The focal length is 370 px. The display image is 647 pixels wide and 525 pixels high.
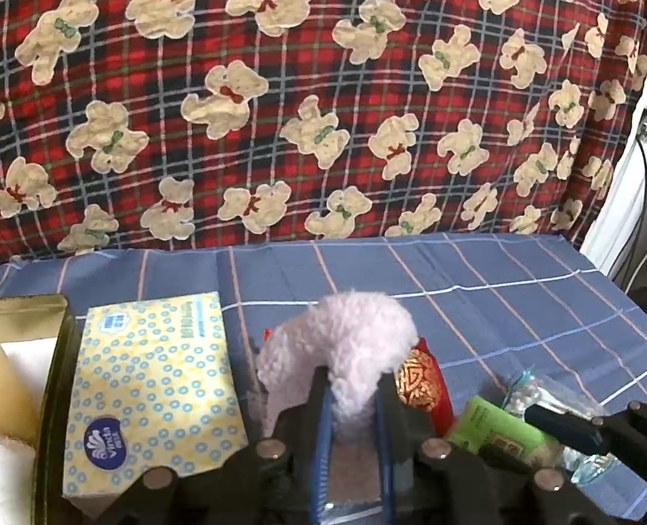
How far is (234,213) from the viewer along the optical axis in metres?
0.375

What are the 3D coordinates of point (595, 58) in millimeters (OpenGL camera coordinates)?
(396, 320, -375)

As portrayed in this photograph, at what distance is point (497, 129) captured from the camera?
15.82 inches

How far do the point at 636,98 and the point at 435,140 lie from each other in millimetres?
394

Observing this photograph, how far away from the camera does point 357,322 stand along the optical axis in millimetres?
112

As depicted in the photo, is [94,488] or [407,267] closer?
[94,488]

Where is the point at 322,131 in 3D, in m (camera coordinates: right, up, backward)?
(-0.003, 0.131, -0.351)

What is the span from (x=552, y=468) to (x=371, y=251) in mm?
355

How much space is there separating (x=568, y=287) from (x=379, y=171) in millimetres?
292

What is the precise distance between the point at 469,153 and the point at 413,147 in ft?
0.267

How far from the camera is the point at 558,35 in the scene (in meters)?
0.326

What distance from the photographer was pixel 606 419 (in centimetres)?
14.4

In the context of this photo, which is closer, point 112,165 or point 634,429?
point 634,429

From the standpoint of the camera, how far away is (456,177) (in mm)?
432

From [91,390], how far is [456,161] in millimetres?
431

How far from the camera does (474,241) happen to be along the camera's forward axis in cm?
46.9

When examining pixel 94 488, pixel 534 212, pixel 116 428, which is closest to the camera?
pixel 94 488

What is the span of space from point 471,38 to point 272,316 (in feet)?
1.182

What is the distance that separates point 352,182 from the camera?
1.307 ft

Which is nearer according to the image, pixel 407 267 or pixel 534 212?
pixel 407 267

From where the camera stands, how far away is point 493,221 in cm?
49.1

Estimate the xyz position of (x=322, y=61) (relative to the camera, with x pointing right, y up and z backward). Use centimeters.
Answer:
(-0.4, 18.5, -30.2)

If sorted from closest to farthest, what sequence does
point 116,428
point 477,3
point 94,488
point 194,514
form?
point 194,514 → point 94,488 → point 116,428 → point 477,3
